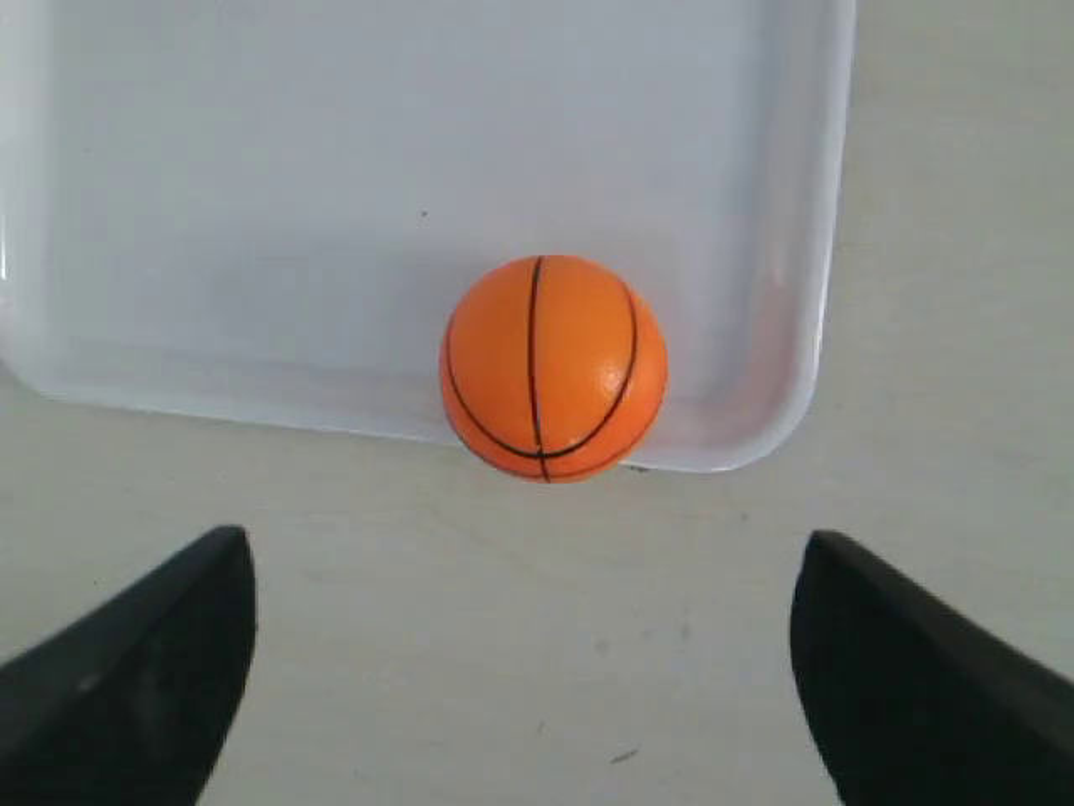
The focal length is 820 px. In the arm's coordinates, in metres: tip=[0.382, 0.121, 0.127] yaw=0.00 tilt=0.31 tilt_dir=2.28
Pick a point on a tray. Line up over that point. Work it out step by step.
Tray: pixel (259, 192)
Spot straight below the gripper: (596, 462)
Gap right in the picture ≈ -0.117 m
Gap up in the picture ≈ 0.069 m
Picture right, in the arm's axes = (cos(yaw), sin(yaw)) = (cos(0.00), sin(0.00)) = (1.000, 0.000)
Picture up, in the arm's axes = (-sin(yaw), cos(yaw)) = (0.000, 1.000)
Move = gap right · picture right + gap up · picture up = -0.117 · (1.000, 0.000) + 0.069 · (0.000, 1.000) = (-0.117, 0.069) m
Goal = tip + move = (0.382, 0.121) + (-0.117, 0.069) = (0.265, 0.190) m
Length of the move = √((-0.117)² + 0.069²) = 0.136 m
Lined up to begin with (within 0.02 m)? 0.136 ≥ 0.02, so no
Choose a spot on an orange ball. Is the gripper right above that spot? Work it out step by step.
Orange ball: pixel (554, 356)
Spot straight below the gripper: (596, 462)
Gap right in the picture ≈ -0.010 m
Gap up in the picture ≈ 0.026 m
Picture right, in the arm's axes = (cos(yaw), sin(yaw)) = (cos(0.00), sin(0.00)) = (1.000, 0.000)
Picture up, in the arm's axes = (-sin(yaw), cos(yaw)) = (0.000, 1.000)
Move = gap right · picture right + gap up · picture up = -0.010 · (1.000, 0.000) + 0.026 · (0.000, 1.000) = (-0.010, 0.026) m
Goal = tip + move = (0.382, 0.121) + (-0.010, 0.026) = (0.372, 0.147) m
Length of the move = √((-0.010)² + 0.026²) = 0.028 m
Lined up (within 0.02 m)? 0.028 ≥ 0.02, so no
